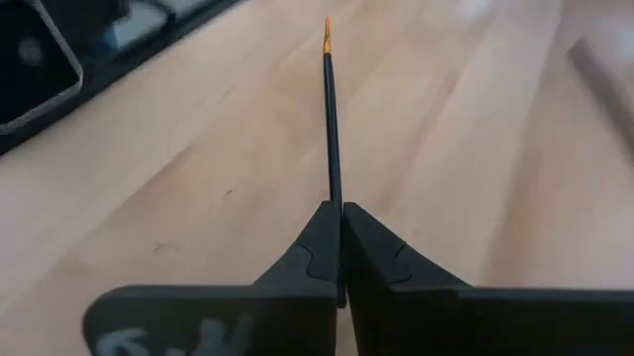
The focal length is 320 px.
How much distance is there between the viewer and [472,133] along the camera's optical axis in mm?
172

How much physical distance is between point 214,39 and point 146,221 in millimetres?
121

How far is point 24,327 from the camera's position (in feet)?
0.332

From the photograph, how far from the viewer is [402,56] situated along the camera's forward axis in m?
0.202

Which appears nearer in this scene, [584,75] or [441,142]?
[441,142]

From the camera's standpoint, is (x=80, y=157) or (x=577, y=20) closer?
(x=80, y=157)

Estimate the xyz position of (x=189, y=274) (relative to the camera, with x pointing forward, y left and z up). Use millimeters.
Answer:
(116, 45, -34)

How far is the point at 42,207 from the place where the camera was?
123 mm

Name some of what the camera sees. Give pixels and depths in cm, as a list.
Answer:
- thin brush (332, 110): 16.8 cm

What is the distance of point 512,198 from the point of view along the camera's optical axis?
15.1 centimetres

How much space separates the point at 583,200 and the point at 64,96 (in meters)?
0.248

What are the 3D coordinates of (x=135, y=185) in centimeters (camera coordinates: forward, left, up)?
(13.3, 7.5, -0.2)

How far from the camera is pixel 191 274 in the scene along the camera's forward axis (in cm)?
11.6

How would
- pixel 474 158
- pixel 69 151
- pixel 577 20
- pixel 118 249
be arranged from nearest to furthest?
pixel 118 249 < pixel 69 151 < pixel 474 158 < pixel 577 20

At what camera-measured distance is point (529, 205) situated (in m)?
0.150

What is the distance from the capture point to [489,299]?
34mm

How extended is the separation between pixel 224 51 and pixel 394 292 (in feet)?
0.570

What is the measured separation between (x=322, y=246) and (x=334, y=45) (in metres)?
0.162
